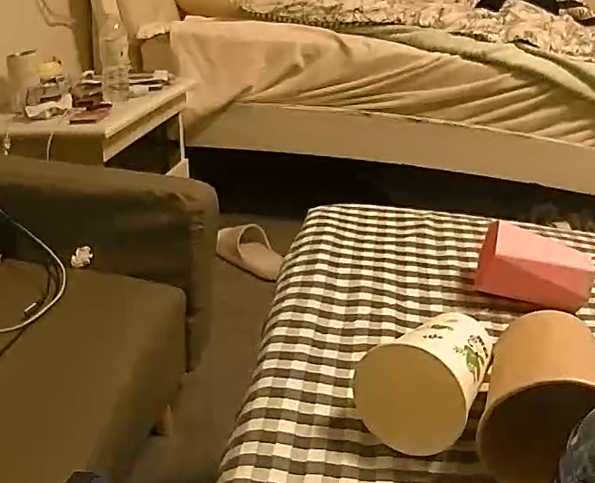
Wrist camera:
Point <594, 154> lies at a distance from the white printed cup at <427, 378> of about 134.9 cm.
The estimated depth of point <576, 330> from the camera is 30.6 cm.
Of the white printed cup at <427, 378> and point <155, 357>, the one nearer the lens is the white printed cup at <427, 378>.
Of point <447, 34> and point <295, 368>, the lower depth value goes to point <295, 368>.
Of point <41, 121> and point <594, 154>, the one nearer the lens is point <41, 121>.
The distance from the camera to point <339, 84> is 147.1 cm.
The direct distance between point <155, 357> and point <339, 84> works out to 96.0 cm.
